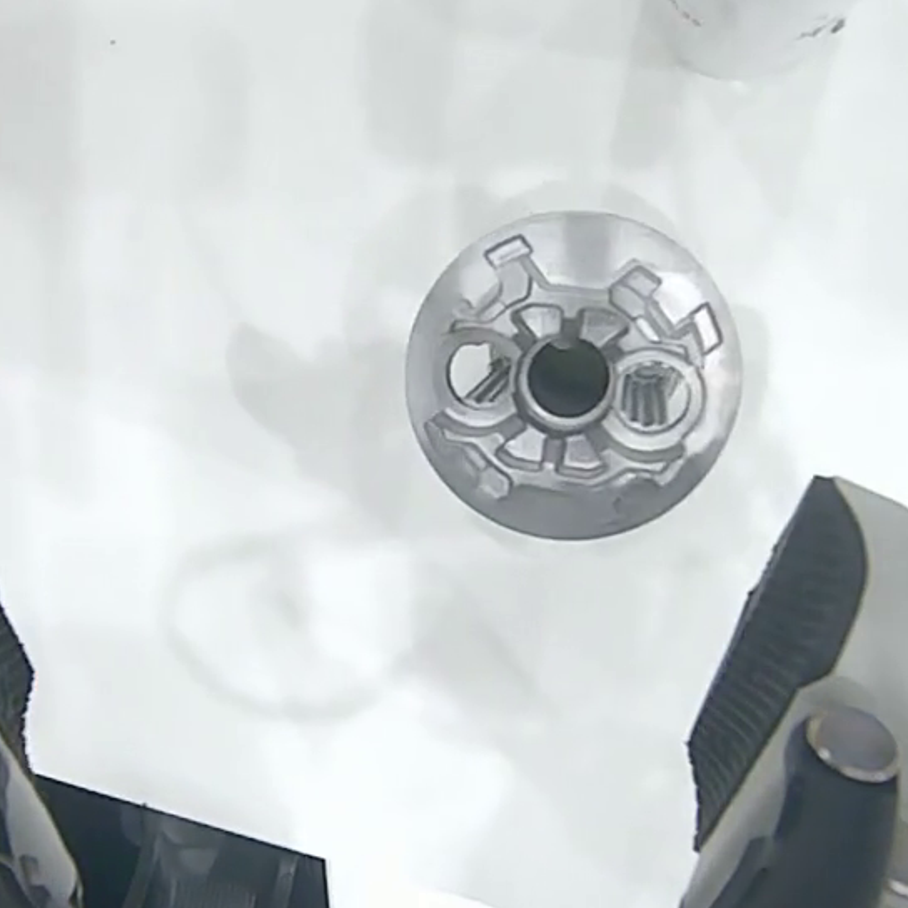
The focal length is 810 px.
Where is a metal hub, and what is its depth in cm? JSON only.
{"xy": [576, 371], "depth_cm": 13.7}
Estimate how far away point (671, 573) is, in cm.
20.5
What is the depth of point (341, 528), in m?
0.23
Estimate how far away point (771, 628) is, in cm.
9.4
